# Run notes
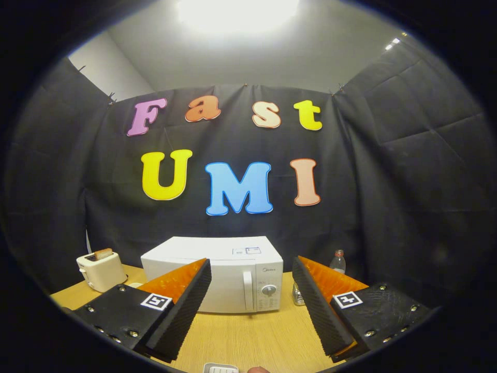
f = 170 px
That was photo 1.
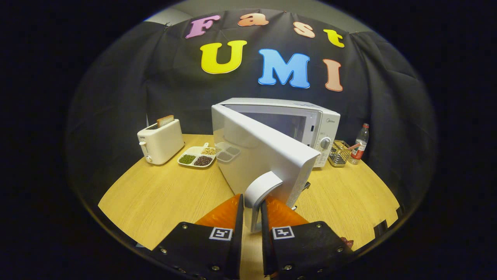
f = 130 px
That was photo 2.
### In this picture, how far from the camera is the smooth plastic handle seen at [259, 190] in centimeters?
~11.8 cm

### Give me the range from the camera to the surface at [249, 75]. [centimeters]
~67.2 cm

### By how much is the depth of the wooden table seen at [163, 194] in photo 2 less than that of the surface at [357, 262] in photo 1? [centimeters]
41.3 cm

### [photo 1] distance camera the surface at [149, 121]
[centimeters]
~88.0 cm

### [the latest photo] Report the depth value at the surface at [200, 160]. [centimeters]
~48.5 cm

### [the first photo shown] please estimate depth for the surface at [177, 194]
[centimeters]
~82.9 cm

